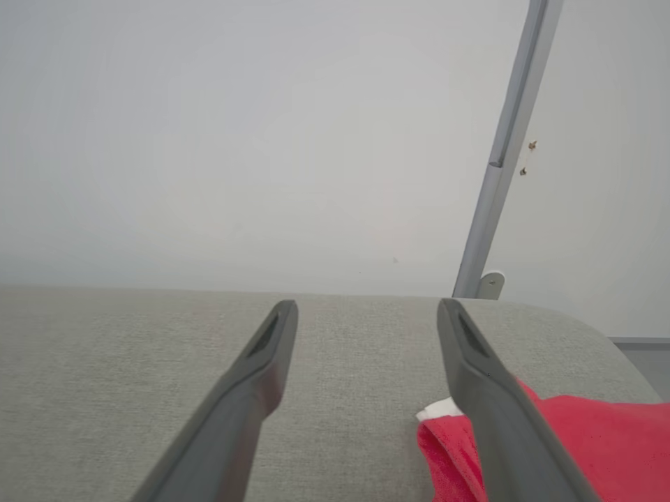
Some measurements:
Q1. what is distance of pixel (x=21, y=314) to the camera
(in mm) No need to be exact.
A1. 355 mm

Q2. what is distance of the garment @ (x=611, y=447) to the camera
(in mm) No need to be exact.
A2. 189 mm

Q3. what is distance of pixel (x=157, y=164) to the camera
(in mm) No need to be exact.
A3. 453 mm

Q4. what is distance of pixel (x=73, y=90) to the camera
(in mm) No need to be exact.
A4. 400 mm

